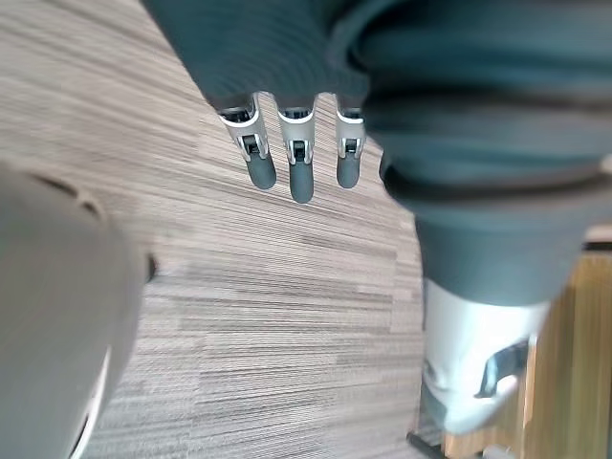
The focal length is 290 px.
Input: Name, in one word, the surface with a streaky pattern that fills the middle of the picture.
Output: Floor
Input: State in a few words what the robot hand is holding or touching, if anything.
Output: Nothing, it's empty
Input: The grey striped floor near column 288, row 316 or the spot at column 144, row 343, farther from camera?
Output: The grey striped floor near column 288, row 316.
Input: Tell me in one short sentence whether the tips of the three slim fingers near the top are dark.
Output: Yes, the three fingertips are dark grey.
